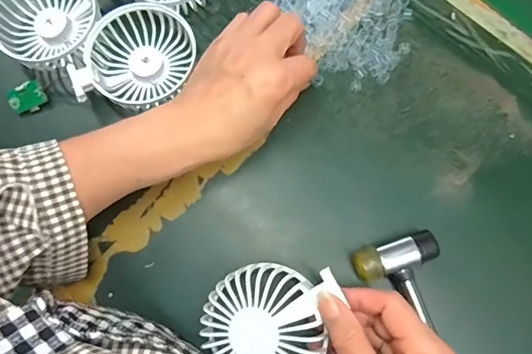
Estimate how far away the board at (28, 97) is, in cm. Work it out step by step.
Edges: (11, 108), (43, 89)
Real span ≈ 3.2 cm
Apparent span = √((43 − 11)² + (108 − 89)²) = 37 px
Focal length ≈ 440 px
Depth = focal length × real span / apparent span = 440 × 3.2 / 37 = 38.1 cm
